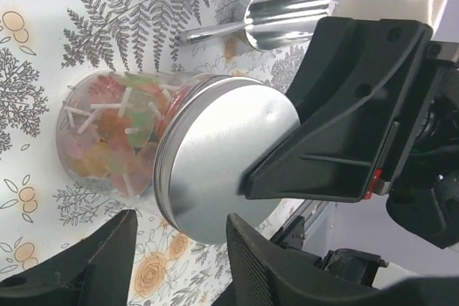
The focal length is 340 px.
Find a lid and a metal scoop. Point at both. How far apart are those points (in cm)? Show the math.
Lid: pixel (219, 167), depth ~ 16.1 cm
Metal scoop: pixel (285, 13), depth ~ 32.1 cm
Difference across the image ~ 17.0 cm
Depth difference = 32.1 - 16.1 = 16.0 cm
Distance = sqrt(difference across the image**2 + depth difference**2) = sqrt(17.0**2 + 16.0**2) = 23.3 cm
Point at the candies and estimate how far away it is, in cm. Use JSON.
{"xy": [112, 136], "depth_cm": 18.5}
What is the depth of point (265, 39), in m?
0.322
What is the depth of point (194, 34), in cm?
27.1
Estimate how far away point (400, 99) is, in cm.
18.5
